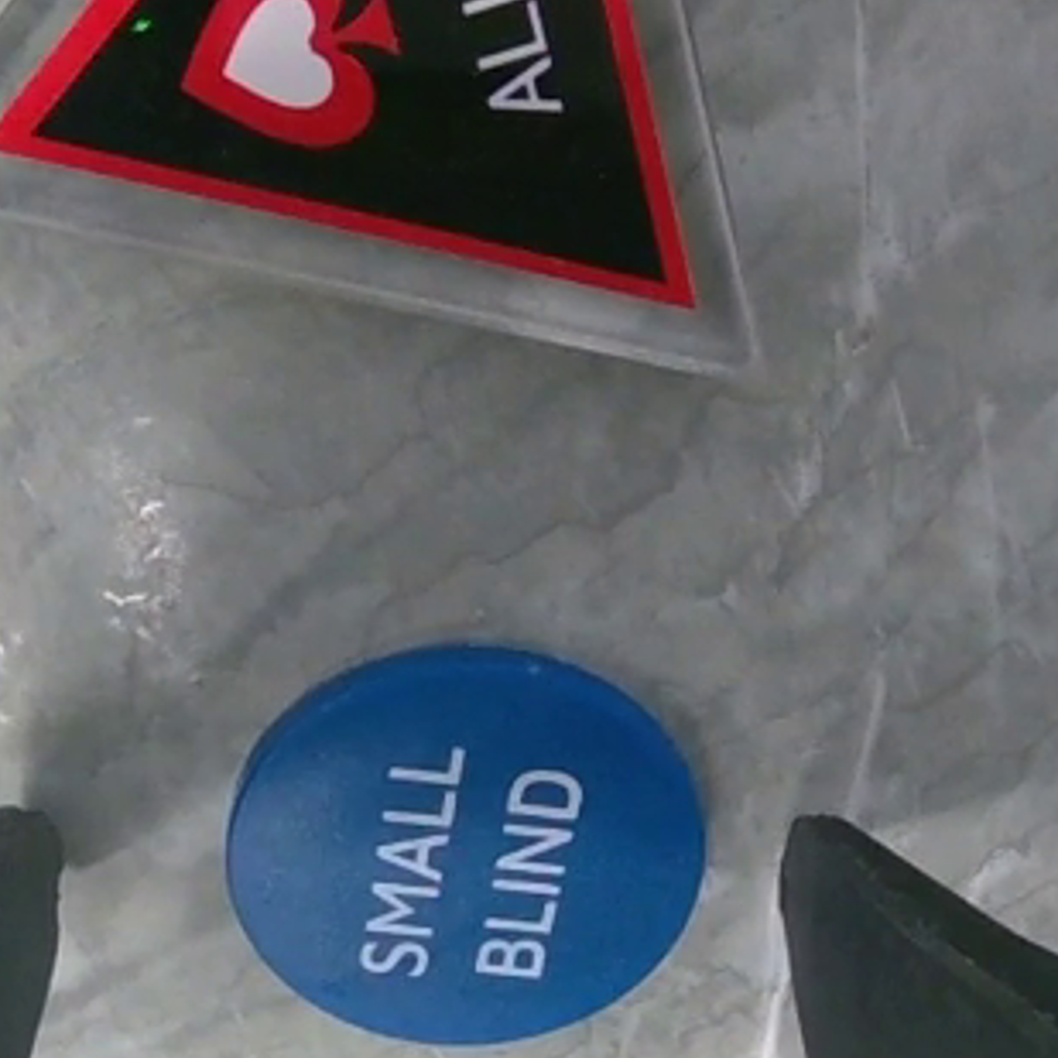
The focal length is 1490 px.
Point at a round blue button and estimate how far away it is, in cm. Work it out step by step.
Location: (467, 820)
Edge pixels: (227, 845), (703, 845)
Span in the image = 703 − 227 = 476 px
Physical span ≈ 4.8 cm
Distance = focal length × physical span ÷ span in the image = 1490 × 4.8 ÷ 476 = 15.0 cm
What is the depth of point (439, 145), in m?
0.113
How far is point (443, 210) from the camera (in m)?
0.115
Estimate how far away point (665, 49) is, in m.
0.111
